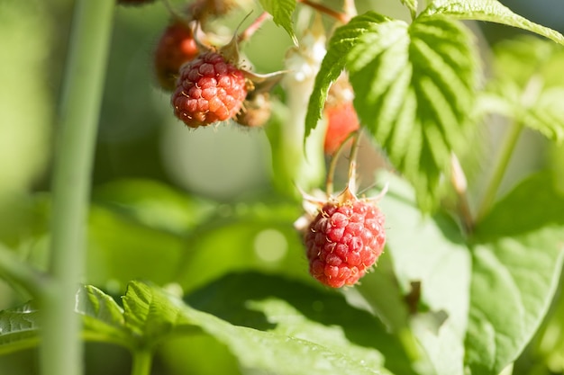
range the serrated green leaf at column 405, row 90 to the ripe red raspberry at column 344, row 242 (cm): 3.6
closer to camera (the serrated green leaf at column 405, row 90 vs the fruit stem at column 509, row 147): serrated green leaf
viewer distance to the ripe red raspberry at column 344, row 242 (cm): 25.8
shallower of the spot at pixel column 391, row 93 and the spot at pixel column 198, row 9: spot at pixel column 391, row 93
the spot at pixel column 219, row 309 distance from viewpoint (cm): 29.7
distance the fruit stem at column 509, row 147 to the spot at pixel column 219, row 309 (cm): 9.3
